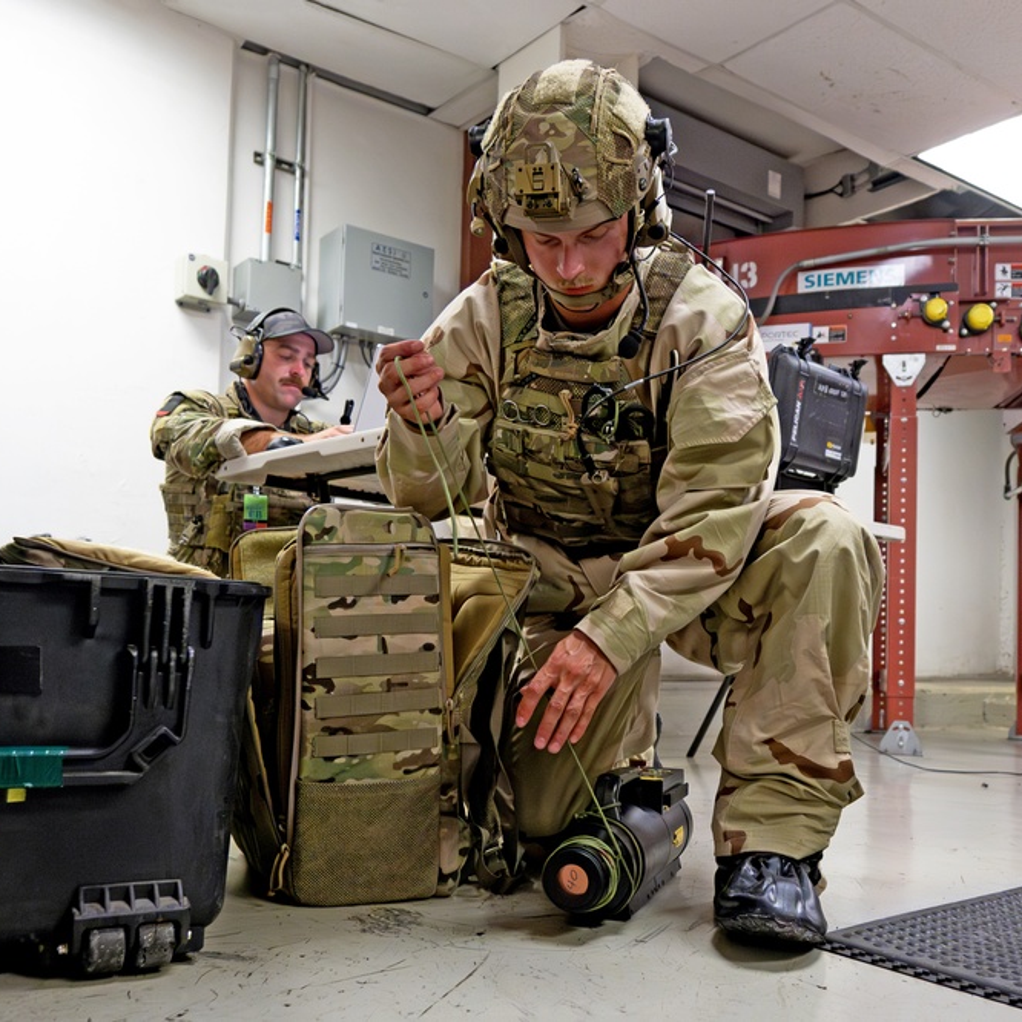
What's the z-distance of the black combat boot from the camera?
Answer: 1.61 m
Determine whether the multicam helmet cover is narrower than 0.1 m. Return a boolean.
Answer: False
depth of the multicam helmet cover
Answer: 1.81 m
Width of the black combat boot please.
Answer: 0.11 m
